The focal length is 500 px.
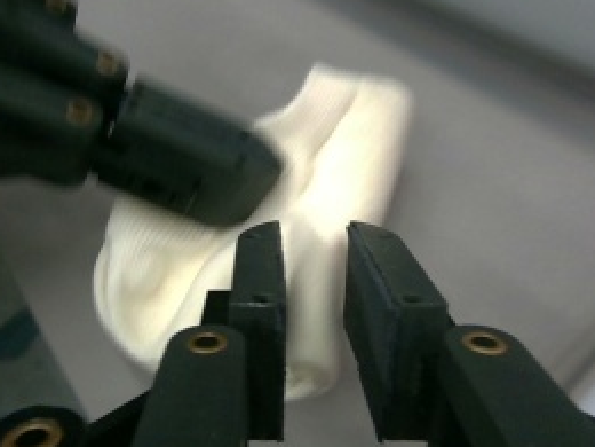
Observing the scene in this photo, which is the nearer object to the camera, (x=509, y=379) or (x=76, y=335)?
(x=509, y=379)

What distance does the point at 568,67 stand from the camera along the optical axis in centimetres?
16.2

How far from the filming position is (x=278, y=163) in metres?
0.105

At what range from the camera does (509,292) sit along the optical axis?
0.133 m

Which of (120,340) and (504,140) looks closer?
(120,340)

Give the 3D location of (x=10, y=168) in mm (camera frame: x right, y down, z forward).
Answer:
(-58, -11, 97)

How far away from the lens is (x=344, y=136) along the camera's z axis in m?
0.124

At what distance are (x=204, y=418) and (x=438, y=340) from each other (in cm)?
3.7

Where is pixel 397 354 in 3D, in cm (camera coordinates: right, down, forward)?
(1.5, 1.9, 7.4)

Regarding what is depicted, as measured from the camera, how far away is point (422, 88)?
0.174 metres

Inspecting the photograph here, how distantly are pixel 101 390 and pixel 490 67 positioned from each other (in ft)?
0.529

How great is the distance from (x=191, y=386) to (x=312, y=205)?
0.187 feet

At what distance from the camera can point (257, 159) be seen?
0.333 ft

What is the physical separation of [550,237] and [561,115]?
0.044 m

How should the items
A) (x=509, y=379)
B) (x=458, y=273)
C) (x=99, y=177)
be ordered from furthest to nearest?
(x=458, y=273) → (x=99, y=177) → (x=509, y=379)

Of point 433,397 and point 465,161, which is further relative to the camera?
point 465,161

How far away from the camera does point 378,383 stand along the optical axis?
79mm

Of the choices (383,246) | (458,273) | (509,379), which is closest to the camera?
(509,379)

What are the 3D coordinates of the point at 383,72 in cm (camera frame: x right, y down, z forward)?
(3.1, -5.4, 18.1)

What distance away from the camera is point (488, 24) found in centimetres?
17.4

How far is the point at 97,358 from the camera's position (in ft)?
0.465

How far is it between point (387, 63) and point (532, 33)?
47 millimetres
